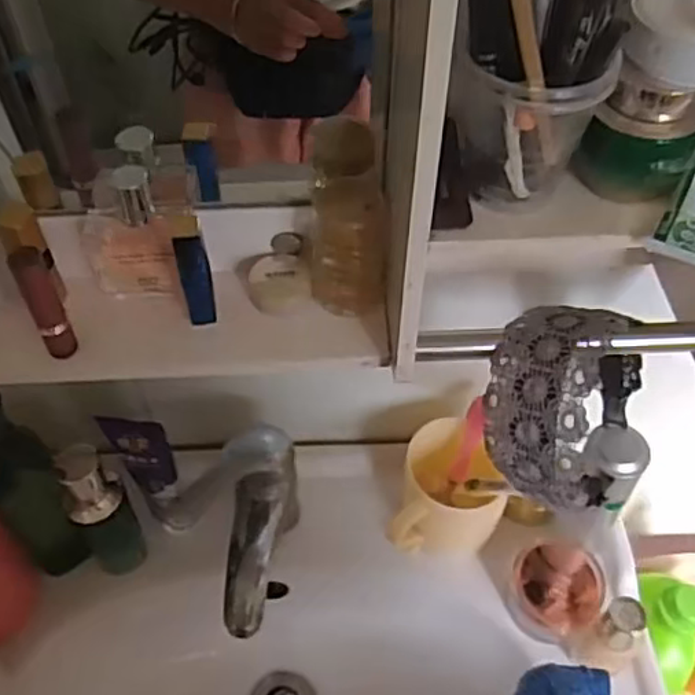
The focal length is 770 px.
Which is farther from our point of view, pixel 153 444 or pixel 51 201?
pixel 153 444

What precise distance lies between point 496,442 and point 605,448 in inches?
5.54

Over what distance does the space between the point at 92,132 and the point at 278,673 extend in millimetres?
1611

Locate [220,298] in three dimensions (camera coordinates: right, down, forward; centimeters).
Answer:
(-8.3, -3.2, 49.7)

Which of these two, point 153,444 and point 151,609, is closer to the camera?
point 153,444

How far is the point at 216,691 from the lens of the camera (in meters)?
0.695

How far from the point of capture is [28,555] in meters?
0.625

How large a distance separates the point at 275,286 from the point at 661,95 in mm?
251

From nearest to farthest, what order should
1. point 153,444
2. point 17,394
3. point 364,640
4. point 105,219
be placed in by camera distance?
point 105,219, point 153,444, point 17,394, point 364,640

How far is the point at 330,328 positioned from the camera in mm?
497

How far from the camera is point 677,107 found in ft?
1.164

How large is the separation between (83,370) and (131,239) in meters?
0.092

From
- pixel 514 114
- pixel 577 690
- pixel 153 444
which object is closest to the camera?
pixel 514 114

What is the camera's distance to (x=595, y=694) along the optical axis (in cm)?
40.6

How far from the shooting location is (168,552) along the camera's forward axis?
687mm

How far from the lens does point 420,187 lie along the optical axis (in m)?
0.346

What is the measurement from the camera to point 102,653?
0.648 metres

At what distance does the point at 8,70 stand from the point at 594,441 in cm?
168.4

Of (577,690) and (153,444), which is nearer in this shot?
(577,690)

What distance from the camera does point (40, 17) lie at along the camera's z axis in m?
1.694

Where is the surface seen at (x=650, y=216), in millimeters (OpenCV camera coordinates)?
(151, -66, 386)

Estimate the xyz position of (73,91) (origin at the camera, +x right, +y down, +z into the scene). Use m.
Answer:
(-0.686, -0.641, 1.855)

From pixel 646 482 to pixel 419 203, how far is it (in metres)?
0.817
